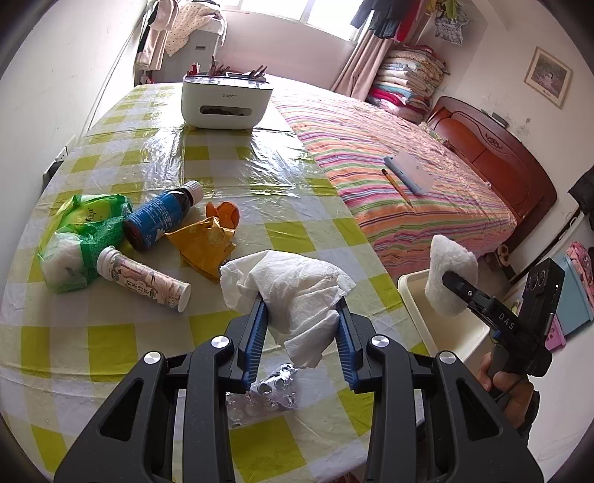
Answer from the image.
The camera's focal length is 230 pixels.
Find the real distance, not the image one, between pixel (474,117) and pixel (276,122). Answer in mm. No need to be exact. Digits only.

2365

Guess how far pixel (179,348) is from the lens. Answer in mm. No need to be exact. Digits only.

168

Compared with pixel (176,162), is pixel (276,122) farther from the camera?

Yes

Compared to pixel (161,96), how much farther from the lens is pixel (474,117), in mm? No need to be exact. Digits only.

1048

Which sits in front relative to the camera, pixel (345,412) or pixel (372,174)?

pixel (345,412)

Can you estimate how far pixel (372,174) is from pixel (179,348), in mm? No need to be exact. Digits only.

526

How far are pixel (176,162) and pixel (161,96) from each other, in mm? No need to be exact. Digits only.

459

